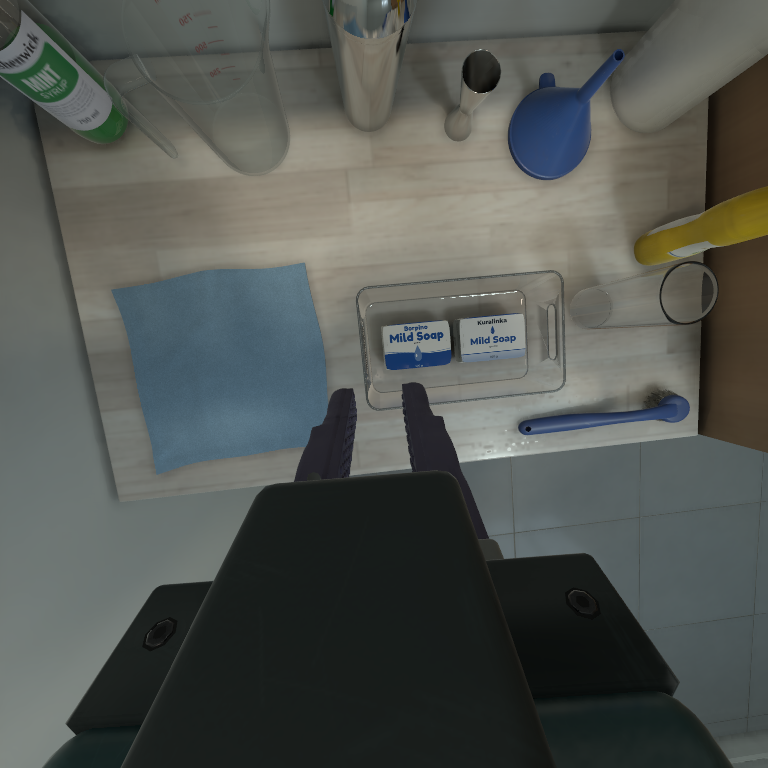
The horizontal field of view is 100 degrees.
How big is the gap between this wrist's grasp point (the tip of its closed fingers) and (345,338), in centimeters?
30.7

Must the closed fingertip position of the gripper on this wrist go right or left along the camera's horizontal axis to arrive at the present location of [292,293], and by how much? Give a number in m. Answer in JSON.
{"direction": "left", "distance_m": 0.125}

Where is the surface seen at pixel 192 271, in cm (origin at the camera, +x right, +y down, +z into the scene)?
(-26.2, -15.4, 43.8)

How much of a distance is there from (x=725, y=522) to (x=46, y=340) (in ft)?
8.040

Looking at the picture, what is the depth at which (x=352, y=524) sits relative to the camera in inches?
1.61

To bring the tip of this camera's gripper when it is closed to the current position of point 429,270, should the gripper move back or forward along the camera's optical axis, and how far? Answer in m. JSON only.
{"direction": "forward", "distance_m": 0.288}

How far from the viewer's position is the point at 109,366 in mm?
447

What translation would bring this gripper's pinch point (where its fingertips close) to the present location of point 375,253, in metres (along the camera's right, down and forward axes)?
(-0.009, -0.191, 0.281)

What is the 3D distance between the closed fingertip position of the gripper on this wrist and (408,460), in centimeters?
34.1

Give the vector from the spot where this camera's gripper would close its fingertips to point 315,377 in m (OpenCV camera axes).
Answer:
(-0.096, -0.018, 0.293)

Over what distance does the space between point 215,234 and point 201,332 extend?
5.27 inches

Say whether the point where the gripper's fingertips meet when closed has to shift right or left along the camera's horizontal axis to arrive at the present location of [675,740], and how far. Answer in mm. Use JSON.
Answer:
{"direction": "right", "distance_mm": 35}

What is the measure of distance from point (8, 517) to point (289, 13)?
64.0 cm

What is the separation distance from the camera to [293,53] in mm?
413

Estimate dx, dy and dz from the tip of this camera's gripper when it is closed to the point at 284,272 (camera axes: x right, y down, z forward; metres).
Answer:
(-0.134, -0.162, 0.272)

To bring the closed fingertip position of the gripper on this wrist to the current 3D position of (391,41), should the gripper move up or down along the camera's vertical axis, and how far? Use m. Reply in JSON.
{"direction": "up", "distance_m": 0.322}

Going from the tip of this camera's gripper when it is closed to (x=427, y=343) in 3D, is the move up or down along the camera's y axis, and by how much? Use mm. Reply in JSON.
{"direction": "up", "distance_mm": 63}

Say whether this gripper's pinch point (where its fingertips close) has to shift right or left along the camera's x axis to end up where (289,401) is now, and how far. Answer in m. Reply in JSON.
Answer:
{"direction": "left", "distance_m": 0.134}

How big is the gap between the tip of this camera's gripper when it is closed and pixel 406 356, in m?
0.270

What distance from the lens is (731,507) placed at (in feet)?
4.998
